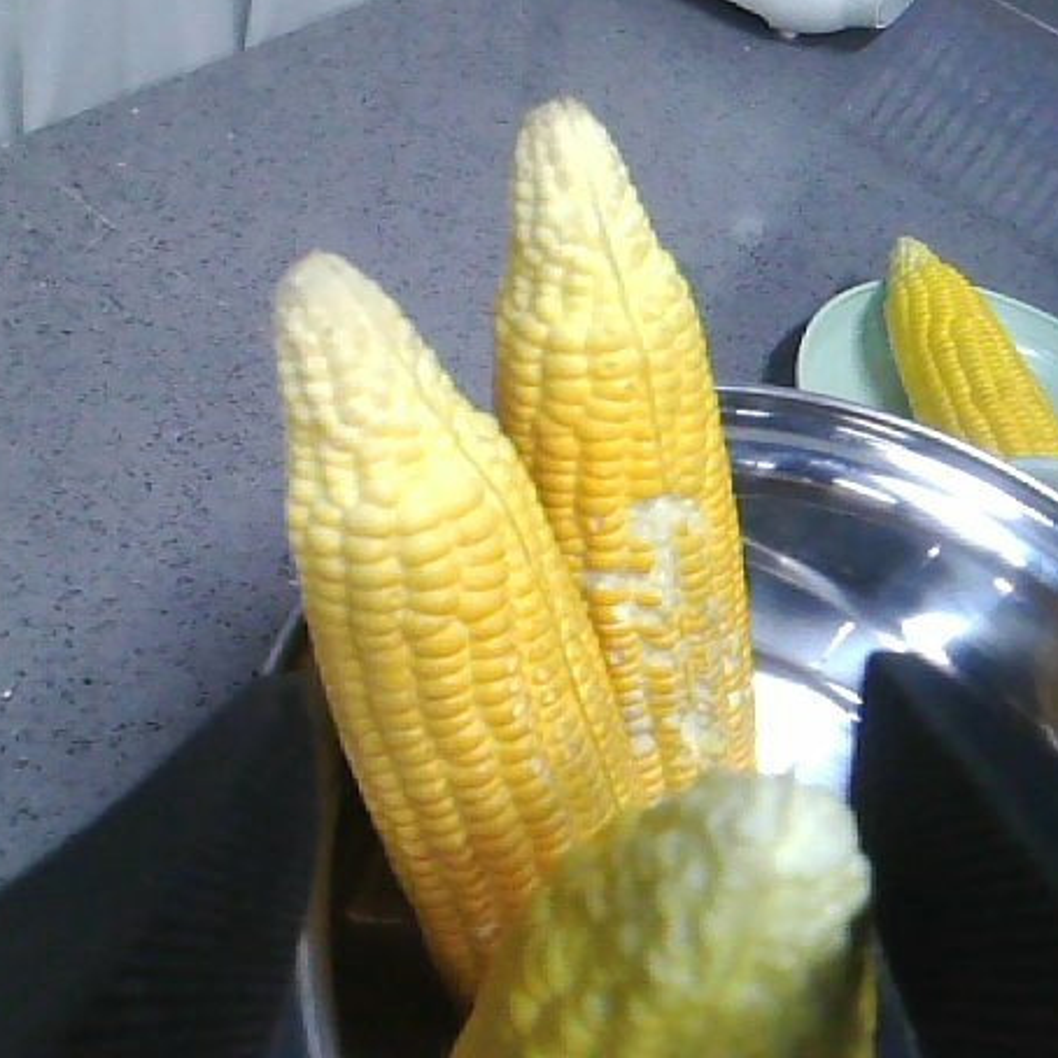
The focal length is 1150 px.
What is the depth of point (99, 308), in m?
0.436
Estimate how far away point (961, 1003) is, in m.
0.093
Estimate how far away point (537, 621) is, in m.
0.186
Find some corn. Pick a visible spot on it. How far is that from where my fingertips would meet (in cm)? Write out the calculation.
Where the fingertips would meet: at (580, 738), depth: about 12.0 cm
Corn: at (970, 383), depth: about 47.0 cm
Forward = object depth - fingertip depth = 47.0 - 12.0 = 35.0 cm
Right of the fingertips: about 16.0 cm
Down from the fingertips: about -5.8 cm
Total distance = sqrt(forward^2 + right^2 + down^2) = sqrt(35.0^2 + 16.0^2 + (-5.8)^2) = 38.9 cm
